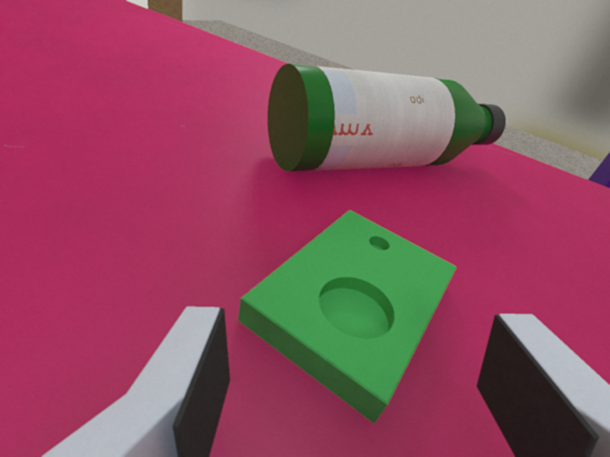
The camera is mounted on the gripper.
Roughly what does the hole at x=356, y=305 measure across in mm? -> 27 millimetres.
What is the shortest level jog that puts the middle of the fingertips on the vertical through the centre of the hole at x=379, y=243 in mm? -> 69 millimetres.
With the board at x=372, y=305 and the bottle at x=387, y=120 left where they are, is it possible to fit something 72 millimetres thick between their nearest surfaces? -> No.
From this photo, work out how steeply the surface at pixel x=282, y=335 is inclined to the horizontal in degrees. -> 90 deg.
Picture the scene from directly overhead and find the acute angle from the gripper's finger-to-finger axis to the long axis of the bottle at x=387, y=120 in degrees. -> 25 deg.
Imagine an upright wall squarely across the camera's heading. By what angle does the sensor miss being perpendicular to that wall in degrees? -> 53 deg.
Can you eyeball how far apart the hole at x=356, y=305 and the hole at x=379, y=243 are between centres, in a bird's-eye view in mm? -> 40 millimetres.
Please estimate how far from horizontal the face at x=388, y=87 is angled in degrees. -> 27 deg.
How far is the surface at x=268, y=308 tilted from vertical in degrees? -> 90 deg.
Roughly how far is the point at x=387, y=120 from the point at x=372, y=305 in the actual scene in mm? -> 110 millimetres.
